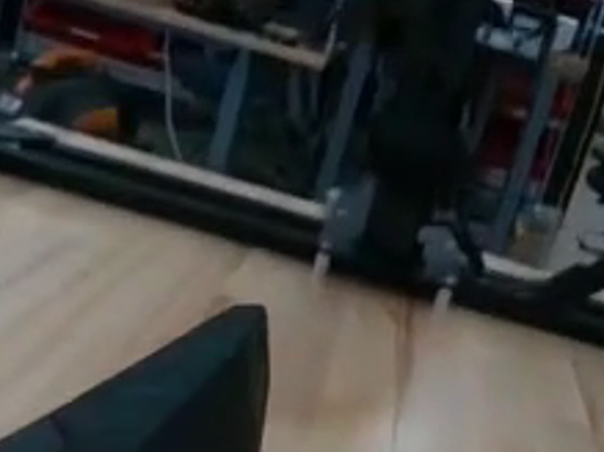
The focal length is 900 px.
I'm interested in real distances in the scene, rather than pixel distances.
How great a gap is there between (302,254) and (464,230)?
5.67 inches

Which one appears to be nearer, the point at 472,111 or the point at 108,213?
the point at 472,111

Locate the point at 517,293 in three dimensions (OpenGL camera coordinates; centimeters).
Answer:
(18.9, -5.9, -76.6)

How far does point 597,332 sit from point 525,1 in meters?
0.328

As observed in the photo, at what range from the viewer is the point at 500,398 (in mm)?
614

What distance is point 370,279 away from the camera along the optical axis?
77.4cm

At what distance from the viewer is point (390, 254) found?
2.529ft

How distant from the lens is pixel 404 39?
571mm

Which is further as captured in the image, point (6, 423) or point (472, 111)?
point (472, 111)

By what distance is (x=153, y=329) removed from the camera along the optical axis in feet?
1.946

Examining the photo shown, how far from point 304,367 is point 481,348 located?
0.171m

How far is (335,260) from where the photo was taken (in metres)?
0.767

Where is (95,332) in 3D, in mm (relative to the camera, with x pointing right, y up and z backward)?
(-121, -64, -570)

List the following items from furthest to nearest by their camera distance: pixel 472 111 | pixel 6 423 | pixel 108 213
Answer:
pixel 108 213, pixel 472 111, pixel 6 423

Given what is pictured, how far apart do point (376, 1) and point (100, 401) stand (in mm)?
492

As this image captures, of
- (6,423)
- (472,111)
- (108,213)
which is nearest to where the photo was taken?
(6,423)

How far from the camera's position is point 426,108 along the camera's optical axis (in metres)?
0.714

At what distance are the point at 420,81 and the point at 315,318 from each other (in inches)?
7.88

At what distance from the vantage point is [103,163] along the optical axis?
837 mm

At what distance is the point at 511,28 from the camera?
1.904ft

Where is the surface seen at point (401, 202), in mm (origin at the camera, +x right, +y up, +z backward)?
(87, 20, -765)

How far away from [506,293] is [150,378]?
712mm
